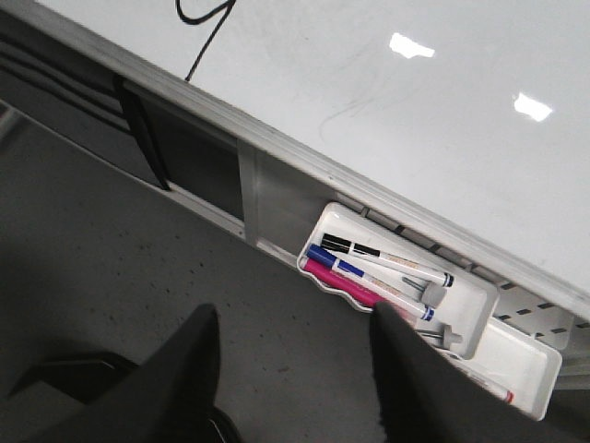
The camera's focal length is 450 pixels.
The surface at x=37, y=223 is how far from the camera? Use centimetres. No need to be exact.
about 114 cm
The surface at x=106, y=328 and the surface at x=362, y=89: which is further from the camera?
the surface at x=106, y=328
Compared with the surface at x=205, y=234, is the surface at x=543, y=168 closer to the camera?
yes
how far is the surface at x=106, y=328 from the surface at x=70, y=219 in real life
Use centimetres. No need to be exact.
about 29 cm
Estimate the distance between the camera and the surface at x=70, y=219. Use centimetres. No need to be exact.
about 115 cm
Not the pixel distance, the real one: how far is the surface at x=543, y=168 from the surface at x=37, y=223? Use centimetres. No need to be exact.
about 117 cm
